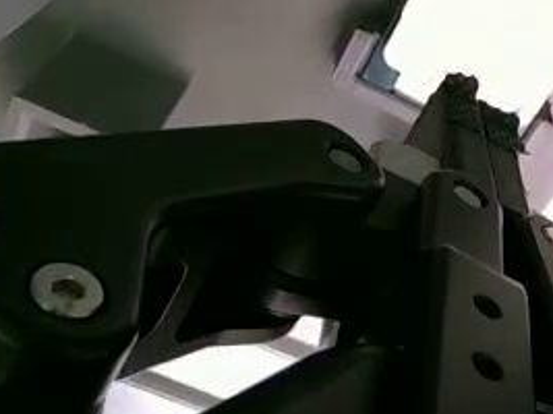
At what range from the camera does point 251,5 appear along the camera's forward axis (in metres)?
0.218

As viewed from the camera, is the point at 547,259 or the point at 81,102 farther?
the point at 81,102

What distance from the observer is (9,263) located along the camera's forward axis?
7.7cm

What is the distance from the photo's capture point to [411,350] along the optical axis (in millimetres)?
85

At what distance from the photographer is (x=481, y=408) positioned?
0.075 metres

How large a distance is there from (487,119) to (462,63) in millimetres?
50

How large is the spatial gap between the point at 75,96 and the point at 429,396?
0.508 feet

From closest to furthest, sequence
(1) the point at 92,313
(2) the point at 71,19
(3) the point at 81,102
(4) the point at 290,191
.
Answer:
(1) the point at 92,313
(4) the point at 290,191
(3) the point at 81,102
(2) the point at 71,19

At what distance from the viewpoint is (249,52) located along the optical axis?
8.87 inches

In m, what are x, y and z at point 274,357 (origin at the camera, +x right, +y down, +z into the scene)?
(0.000, 0.053, 0.294)

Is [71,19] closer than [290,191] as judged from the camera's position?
No

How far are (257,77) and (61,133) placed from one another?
5.4 cm

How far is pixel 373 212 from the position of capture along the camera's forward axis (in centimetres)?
11.3

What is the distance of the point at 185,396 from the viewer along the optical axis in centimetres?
31.3

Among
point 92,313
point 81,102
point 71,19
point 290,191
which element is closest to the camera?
point 92,313

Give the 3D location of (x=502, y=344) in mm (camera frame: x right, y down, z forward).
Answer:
(24, 15, 86)

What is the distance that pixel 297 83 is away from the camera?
228 millimetres

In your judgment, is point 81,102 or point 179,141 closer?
point 179,141

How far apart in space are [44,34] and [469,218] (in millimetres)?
159

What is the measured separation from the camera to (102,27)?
229 mm

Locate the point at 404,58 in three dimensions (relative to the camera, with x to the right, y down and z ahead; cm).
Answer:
(3.2, -3.7, 20.3)

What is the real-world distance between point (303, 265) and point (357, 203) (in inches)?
0.43
